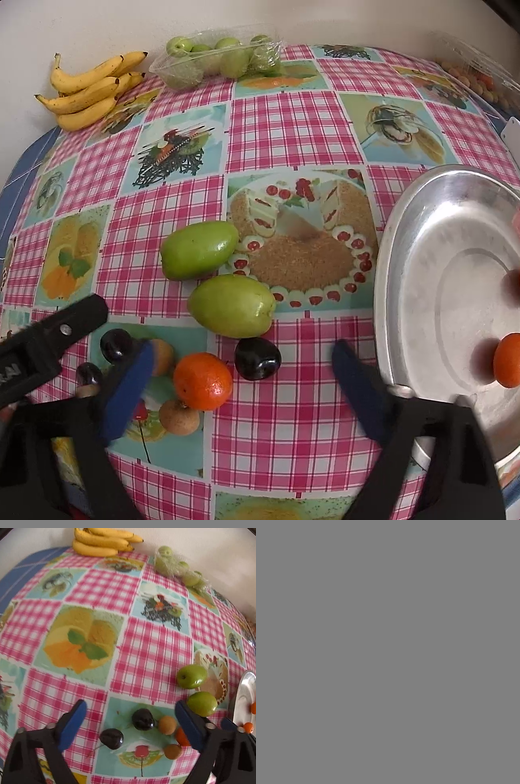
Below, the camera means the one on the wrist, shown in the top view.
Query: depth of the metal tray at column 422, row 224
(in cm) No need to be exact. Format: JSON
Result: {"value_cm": 15}
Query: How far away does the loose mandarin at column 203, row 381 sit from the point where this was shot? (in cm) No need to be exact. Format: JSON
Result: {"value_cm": 12}
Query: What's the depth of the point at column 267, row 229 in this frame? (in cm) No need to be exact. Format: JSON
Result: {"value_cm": 18}
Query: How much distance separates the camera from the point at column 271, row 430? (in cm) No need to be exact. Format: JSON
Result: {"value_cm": 13}
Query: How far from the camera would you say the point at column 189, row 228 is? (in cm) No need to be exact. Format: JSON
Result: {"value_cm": 16}
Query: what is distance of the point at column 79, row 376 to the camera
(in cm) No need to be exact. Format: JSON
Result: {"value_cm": 14}
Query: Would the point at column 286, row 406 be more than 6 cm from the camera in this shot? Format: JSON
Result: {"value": true}
